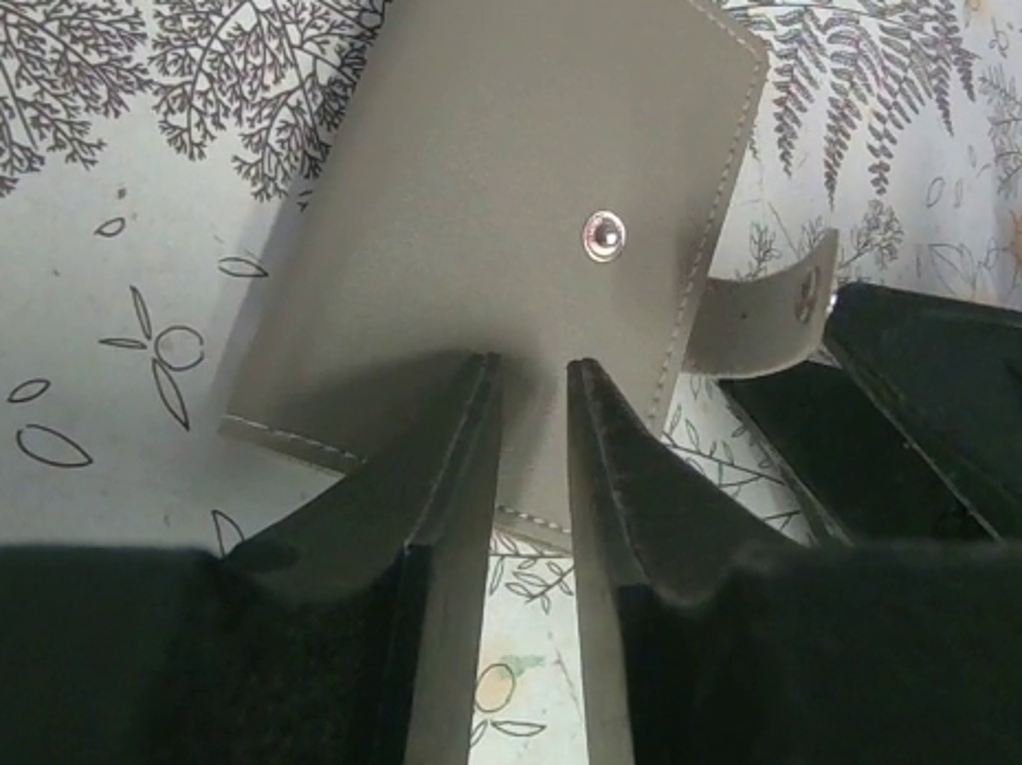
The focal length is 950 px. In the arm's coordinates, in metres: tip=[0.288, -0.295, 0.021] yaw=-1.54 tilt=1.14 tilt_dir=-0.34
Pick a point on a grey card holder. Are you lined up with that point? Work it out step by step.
Grey card holder: at (519, 198)
Spot straight below the gripper: (464, 377)
Gap right in the image ≈ 0.003 m
Gap up in the image ≈ 0.030 m
Image right, in the arm's axes = (cos(yaw), sin(yaw)) = (cos(-1.54), sin(-1.54)) = (0.031, -1.000)
Image up, in the arm's axes = (-sin(yaw), cos(yaw)) = (1.000, 0.031)
Move = gap right * image right + gap up * image up = 0.003 * (0.031, -1.000) + 0.030 * (1.000, 0.031) = (0.030, -0.002) m
Target = tip + move = (0.288, -0.295) + (0.030, -0.002) = (0.318, -0.297) m
Length of the move = sqrt(0.030^2 + (-0.002)^2) = 0.030 m
Lined up (within 0.02 m)? 0.030 >= 0.02, so no
